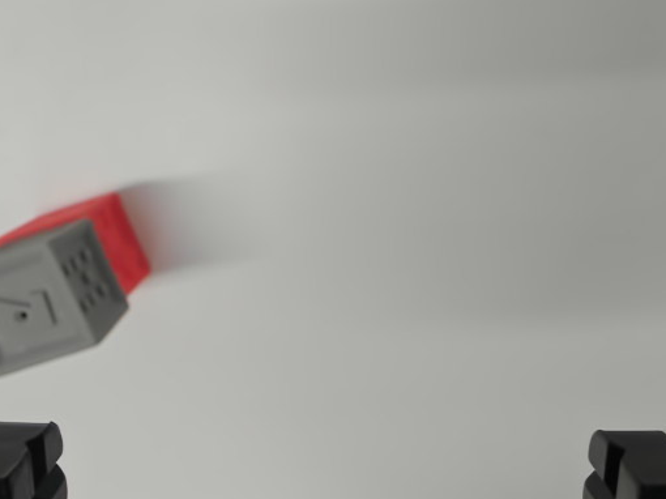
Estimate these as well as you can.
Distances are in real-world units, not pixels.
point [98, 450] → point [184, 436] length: 6.1cm.
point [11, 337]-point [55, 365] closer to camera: Point [11, 337].
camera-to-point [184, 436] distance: 44.9cm.
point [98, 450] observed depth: 45.4cm.
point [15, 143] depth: 40.3cm.
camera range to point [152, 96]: 39.3cm.
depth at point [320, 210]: 40.6cm.
